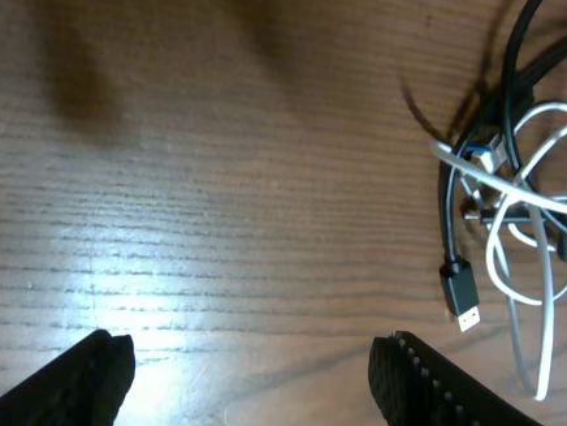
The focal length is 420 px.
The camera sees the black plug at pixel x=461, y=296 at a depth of 21.9 centimeters.
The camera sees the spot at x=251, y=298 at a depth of 18.0 centimeters.
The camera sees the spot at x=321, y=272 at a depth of 18.8 centimeters.
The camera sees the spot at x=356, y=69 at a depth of 16.0 centimeters.
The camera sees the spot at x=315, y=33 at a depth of 14.9 centimeters.
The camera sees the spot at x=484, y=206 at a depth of 20.8 centimeters.
